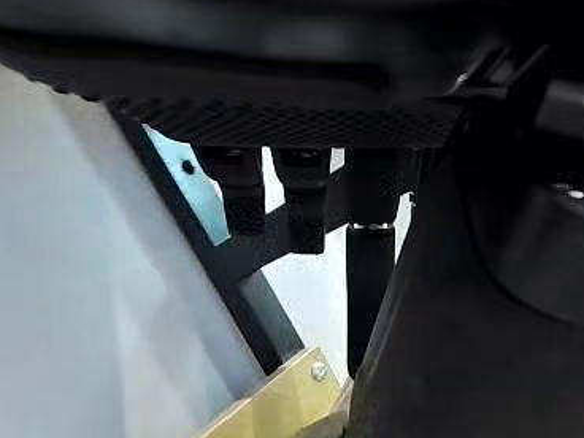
(1) Distance of pixel (392, 105) from the lens? Use centimeters. A rough figure will do.
Solution: 7 centimeters
(2) Find the distance between pixel (378, 137) and the camera. Use centimeters. A rough figure will do.
Solution: 8 centimeters
(3) how far pixel (310, 111) from pixel (402, 432)
Use centimeters. A rough figure will do.
Solution: 5 centimeters
(4) What's the depth to pixel (245, 96)? Use centimeters. A rough figure will do.
Solution: 7 centimeters
(5) In the actual world, pixel (392, 105) is how far from pixel (245, 96)? Use centimeters. A rough figure will do.
Solution: 2 centimeters
(6) At what distance from the camera does pixel (462, 268) appear? Use centimeters. A rough figure will do.
Solution: 6 centimeters
